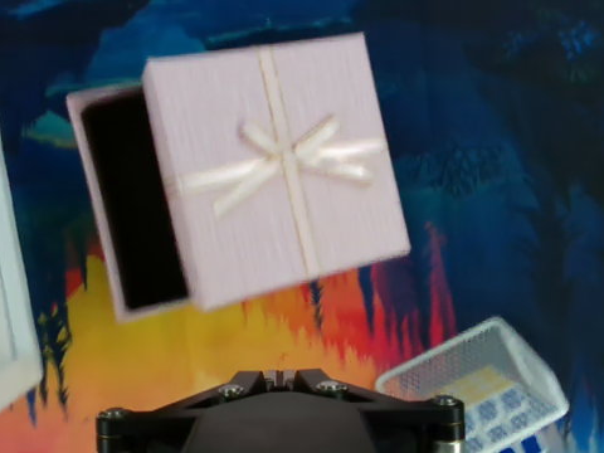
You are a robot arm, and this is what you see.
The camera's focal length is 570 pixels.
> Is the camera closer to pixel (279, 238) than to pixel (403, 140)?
Yes.
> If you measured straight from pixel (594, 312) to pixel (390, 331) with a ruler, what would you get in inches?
6.5 inches.
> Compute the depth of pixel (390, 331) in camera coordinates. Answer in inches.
17.8 inches.
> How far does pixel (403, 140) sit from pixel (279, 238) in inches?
5.9 inches.
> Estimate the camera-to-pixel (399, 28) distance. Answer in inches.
17.8 inches.
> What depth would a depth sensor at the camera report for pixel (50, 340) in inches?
17.0 inches.
